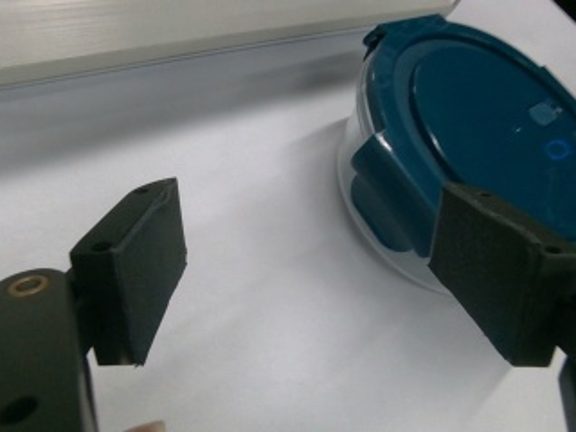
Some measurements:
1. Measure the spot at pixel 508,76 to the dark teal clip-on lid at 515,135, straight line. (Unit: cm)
Approximately 4.1 cm.
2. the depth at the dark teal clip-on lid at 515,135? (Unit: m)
Approximately 0.180 m.
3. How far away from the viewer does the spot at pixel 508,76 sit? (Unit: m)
Approximately 0.201 m.
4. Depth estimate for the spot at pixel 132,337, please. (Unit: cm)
Approximately 7.6 cm.
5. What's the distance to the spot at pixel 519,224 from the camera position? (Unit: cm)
Approximately 8.3 cm.
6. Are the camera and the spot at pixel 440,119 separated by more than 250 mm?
No.
